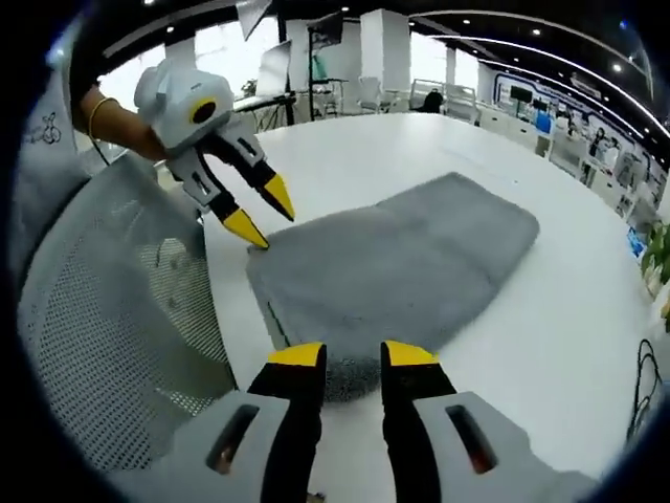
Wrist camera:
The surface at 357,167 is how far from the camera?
40.4 centimetres
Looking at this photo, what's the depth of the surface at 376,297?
19.1 centimetres
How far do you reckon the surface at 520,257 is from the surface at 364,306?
21.9 centimetres
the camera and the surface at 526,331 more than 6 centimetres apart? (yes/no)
Yes
